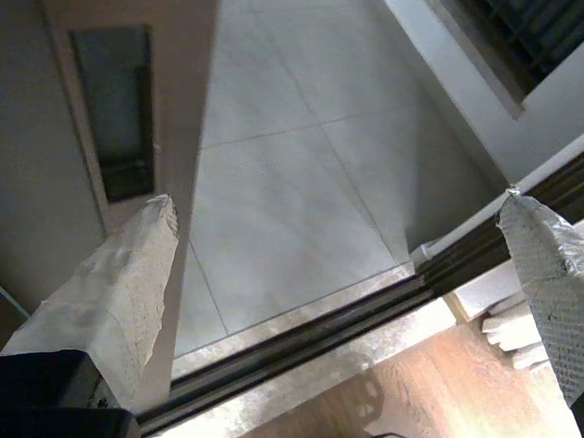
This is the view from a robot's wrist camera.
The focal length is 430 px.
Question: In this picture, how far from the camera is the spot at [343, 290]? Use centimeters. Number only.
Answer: 129.2

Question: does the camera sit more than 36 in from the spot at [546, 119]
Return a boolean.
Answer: True

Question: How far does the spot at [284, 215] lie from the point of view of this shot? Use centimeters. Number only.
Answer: 134.9

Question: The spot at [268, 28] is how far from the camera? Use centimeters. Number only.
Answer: 167.2

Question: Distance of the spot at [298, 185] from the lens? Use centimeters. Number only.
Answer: 140.9

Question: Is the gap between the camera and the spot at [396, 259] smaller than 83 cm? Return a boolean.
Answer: False

